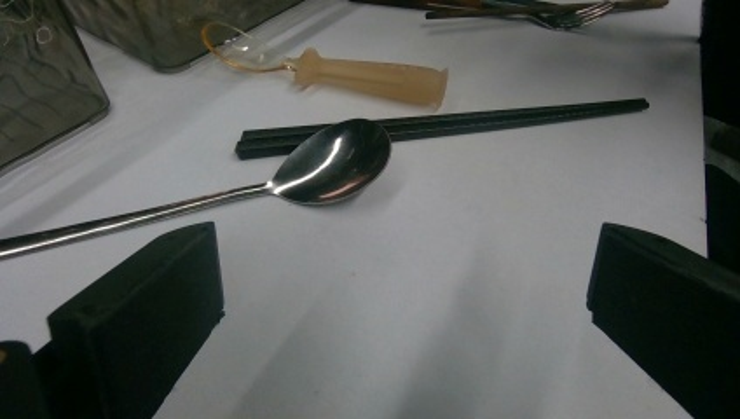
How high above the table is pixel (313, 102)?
0 mm.

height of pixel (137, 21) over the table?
25 mm.

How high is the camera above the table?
126 mm.

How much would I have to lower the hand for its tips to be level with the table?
33 mm.

